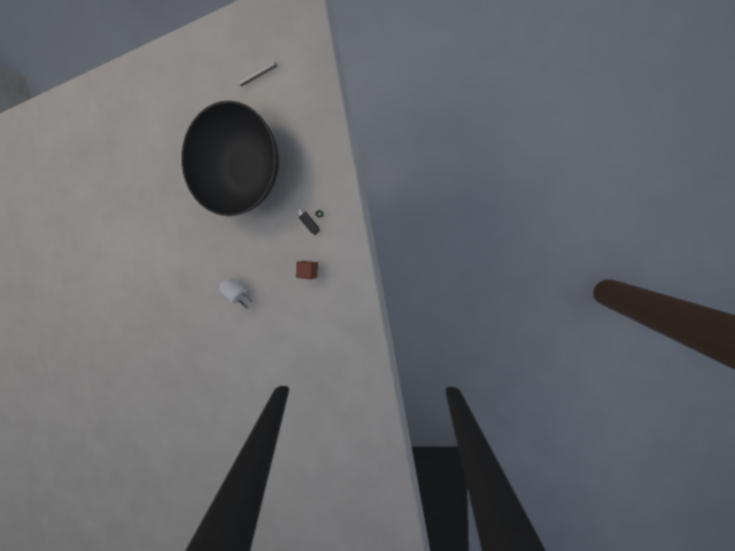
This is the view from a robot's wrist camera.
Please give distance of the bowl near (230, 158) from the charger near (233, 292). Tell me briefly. Around 194 mm, point to point.
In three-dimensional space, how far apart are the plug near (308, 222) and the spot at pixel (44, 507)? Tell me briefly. approx 881 mm
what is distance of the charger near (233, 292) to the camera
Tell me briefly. Close to 475 mm.
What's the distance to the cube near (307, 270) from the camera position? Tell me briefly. Roughly 442 mm from the viewpoint.
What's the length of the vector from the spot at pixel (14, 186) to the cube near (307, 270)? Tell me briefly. My estimate is 627 mm.
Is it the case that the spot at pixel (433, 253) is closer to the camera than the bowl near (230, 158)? no
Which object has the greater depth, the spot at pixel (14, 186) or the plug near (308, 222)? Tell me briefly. The spot at pixel (14, 186) is deeper.
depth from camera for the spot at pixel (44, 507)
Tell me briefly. 705 mm or so.
